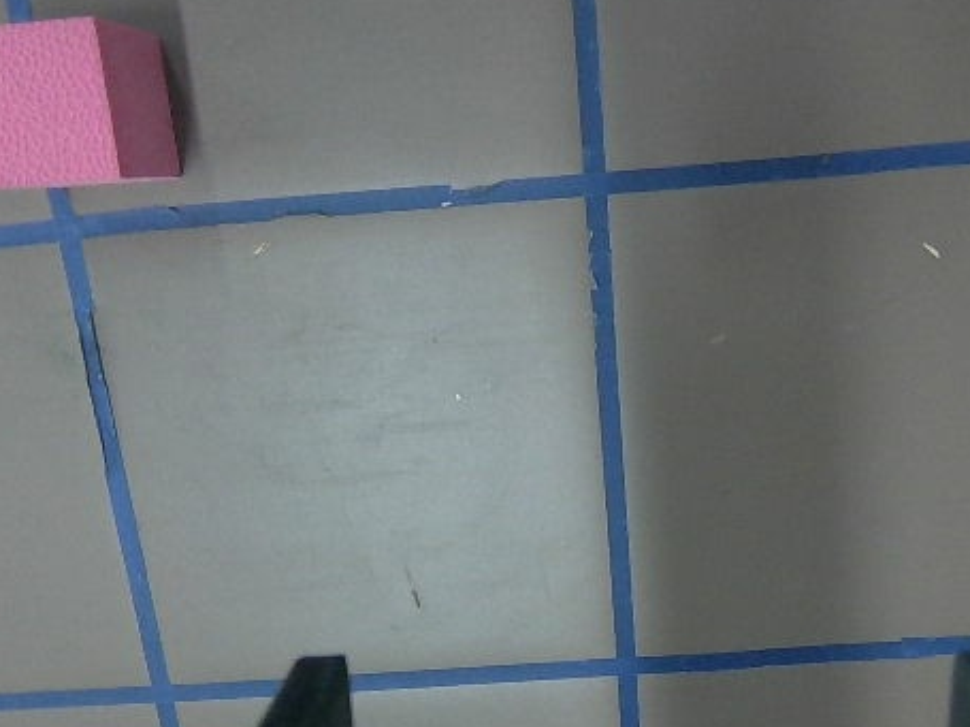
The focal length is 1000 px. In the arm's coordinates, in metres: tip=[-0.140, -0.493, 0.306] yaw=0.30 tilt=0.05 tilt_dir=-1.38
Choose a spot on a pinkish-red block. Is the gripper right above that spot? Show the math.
Pinkish-red block: pixel (60, 99)
Going straight down, the gripper lands at: (622, 339)
Offset right in the image ≈ -0.208 m
Offset up in the image ≈ 0.104 m
Image right, in the arm's axes = (cos(yaw), sin(yaw)) = (cos(0.30), sin(0.30)) = (0.955, 0.296)
Image up, in the arm's axes = (-sin(yaw), cos(yaw)) = (-0.296, 0.955)
Move = offset right × image right + offset up × image up = -0.208 × (0.955, 0.296) + 0.104 × (-0.296, 0.955) = (-0.229, 0.038) m
Goal = tip + move = (-0.140, -0.493) + (-0.229, 0.038) = (-0.369, -0.455) m
Distance to move = √((-0.229)² + 0.038²) = 0.232 m
Lined up (within 0.02 m)? 0.232 ≥ 0.02, so no
